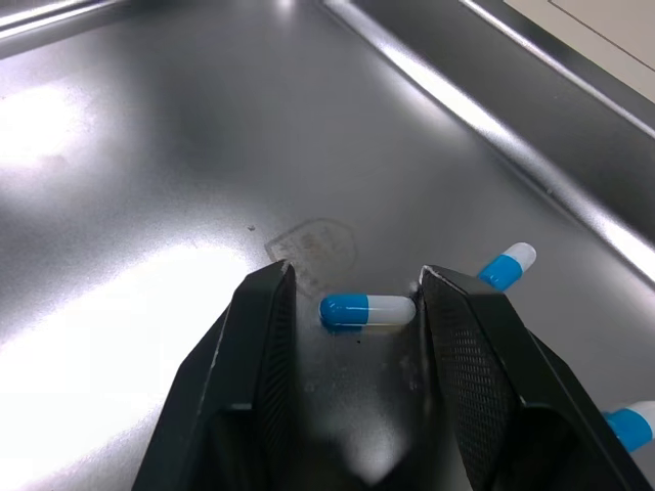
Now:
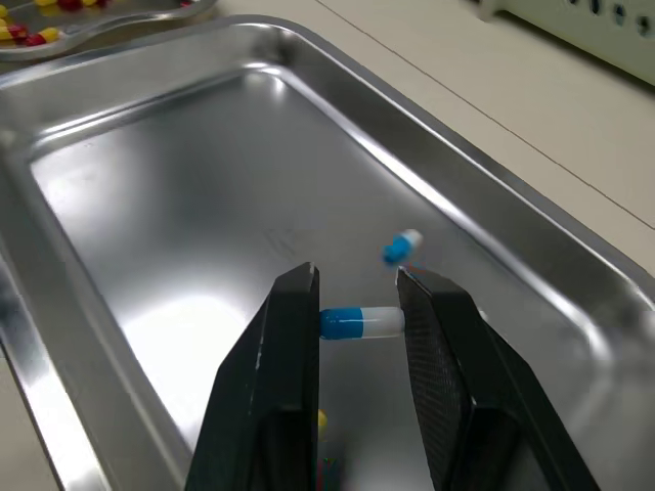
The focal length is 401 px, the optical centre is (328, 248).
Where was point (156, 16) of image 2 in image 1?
out of view
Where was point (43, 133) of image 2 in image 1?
out of view
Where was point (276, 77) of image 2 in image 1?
out of view
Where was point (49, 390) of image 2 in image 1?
out of view
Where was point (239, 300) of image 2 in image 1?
hidden
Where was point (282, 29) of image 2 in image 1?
out of view
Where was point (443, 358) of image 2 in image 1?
on the gripper
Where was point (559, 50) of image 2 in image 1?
out of view
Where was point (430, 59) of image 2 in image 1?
out of view
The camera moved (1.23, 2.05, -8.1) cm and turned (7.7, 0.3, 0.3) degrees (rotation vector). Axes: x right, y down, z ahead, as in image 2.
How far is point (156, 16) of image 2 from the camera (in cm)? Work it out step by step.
In image 1: out of view, so can't triangulate
Depth: about 27.2 cm
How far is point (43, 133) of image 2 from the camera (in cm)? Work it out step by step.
In image 1: out of view, so can't triangulate
Depth: about 21.2 cm
